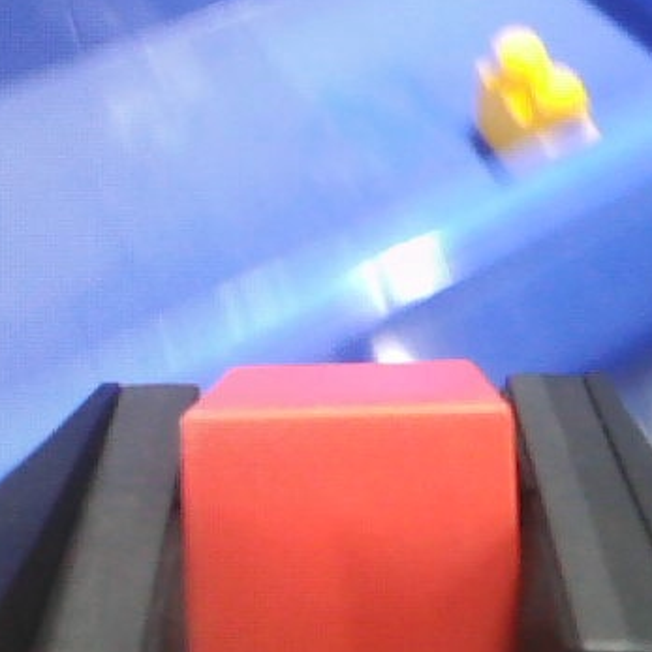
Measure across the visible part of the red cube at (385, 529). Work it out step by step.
True size ≈ 3.4 cm
Opposite edges: (185, 529), (519, 529)
Apparent size = 519 - 185 = 334 px
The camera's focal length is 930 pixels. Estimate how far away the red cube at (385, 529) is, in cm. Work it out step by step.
Depth = focal length × true size / apparent size = 930 × 3.4 / 334 = 9.5 cm
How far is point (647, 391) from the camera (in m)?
0.374
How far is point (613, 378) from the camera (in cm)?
37.9
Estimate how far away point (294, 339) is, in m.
0.223
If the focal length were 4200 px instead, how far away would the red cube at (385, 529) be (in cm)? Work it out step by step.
Depth = focal length × true size / apparent size = 4200 × 3.4 / 334 = 42.8 cm
